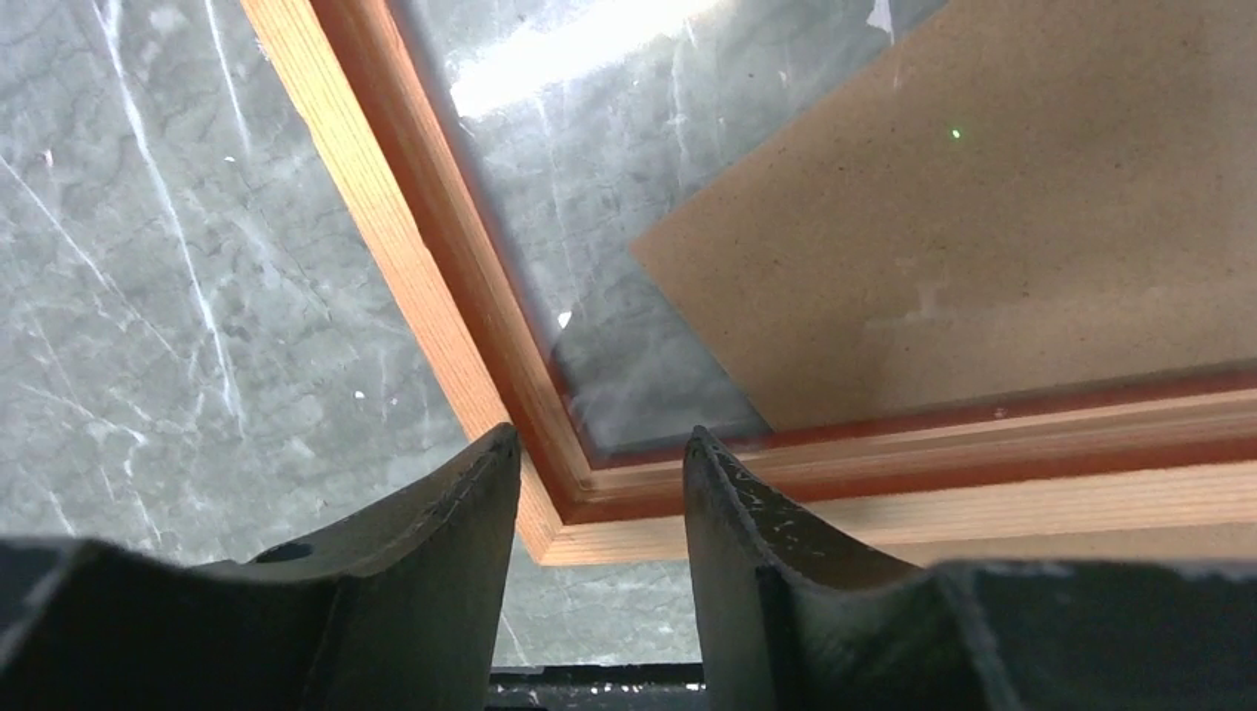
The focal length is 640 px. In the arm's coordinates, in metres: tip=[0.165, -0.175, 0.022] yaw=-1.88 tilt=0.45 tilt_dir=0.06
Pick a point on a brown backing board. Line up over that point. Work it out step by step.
Brown backing board: pixel (901, 270)
Where the gripper would land: (614, 399)
Gap right in the image ≈ 0.060 m
Gap up in the image ≈ 0.042 m
Image right, in the arm's axes = (cos(yaw), sin(yaw)) = (cos(-1.88), sin(-1.88)) = (-0.304, -0.953)
Image up, in the arm's axes = (-sin(yaw), cos(yaw)) = (0.953, -0.304)
Move = gap right × image right + gap up × image up = 0.060 × (-0.304, -0.953) + 0.042 × (0.953, -0.304) = (0.022, -0.070) m
Target = tip + move = (0.165, -0.175) + (0.022, -0.070) = (0.187, -0.245) m
Length of the move = √(0.022² + (-0.070)²) = 0.073 m
Lined up already (within 0.02 m)? 0.073 ≥ 0.02, so no
